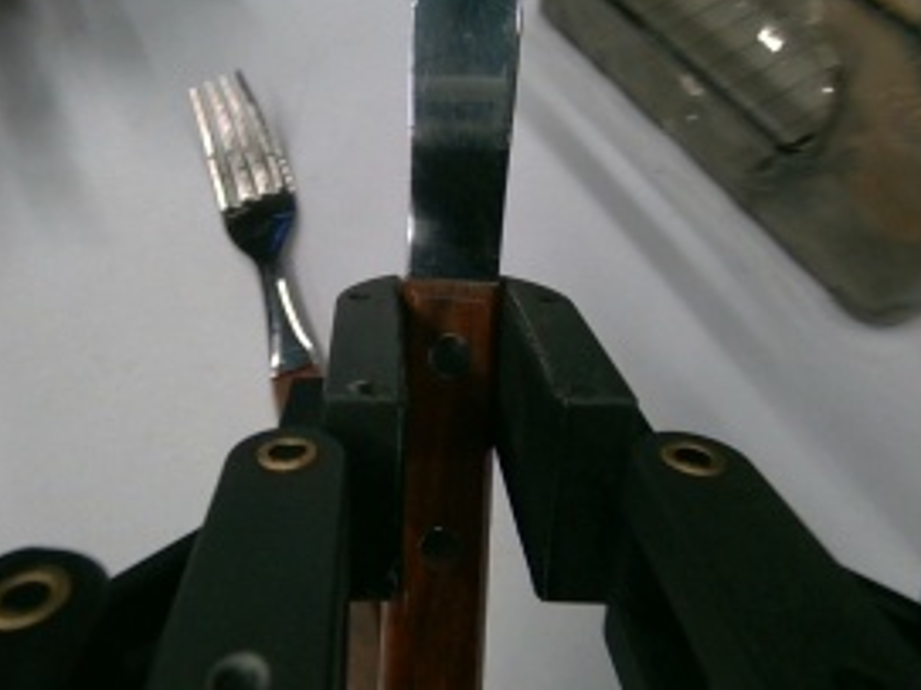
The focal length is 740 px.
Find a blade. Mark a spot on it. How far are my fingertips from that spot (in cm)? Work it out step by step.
Where the fingertips would meet: at (431, 325), depth ≈ 11.2 cm
Blade: at (450, 28), depth ≈ 8.6 cm
Forward = object depth - fingertip depth = 8.6 - 11.2 = -2.6 cm
Right of the fingertips ≈ 0.0 cm
Down from the fingertips ≈ -3.6 cm
Distance = sqrt(forward^2 + right^2 + down^2) = sqrt((-2.6)^2 + 0.0^2 + (-3.6)^2) = 4.4 cm
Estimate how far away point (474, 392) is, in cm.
9.2
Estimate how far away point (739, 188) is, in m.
0.194
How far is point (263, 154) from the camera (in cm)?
24.3
